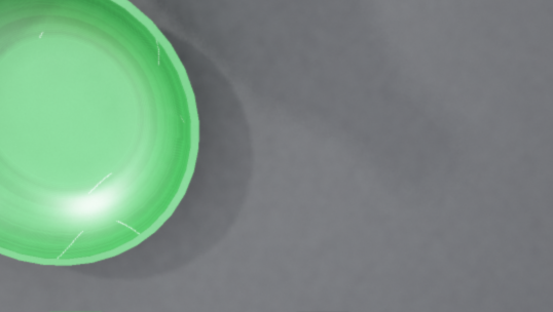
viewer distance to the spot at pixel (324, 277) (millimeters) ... 271
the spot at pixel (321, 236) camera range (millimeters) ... 263
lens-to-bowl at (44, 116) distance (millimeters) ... 231
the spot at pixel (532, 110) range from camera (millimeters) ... 250
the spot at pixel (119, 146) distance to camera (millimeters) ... 238
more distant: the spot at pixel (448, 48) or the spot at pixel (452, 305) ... spot at pixel (452, 305)
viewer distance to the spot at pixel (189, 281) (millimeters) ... 267
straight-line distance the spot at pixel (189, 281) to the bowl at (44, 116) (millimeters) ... 101
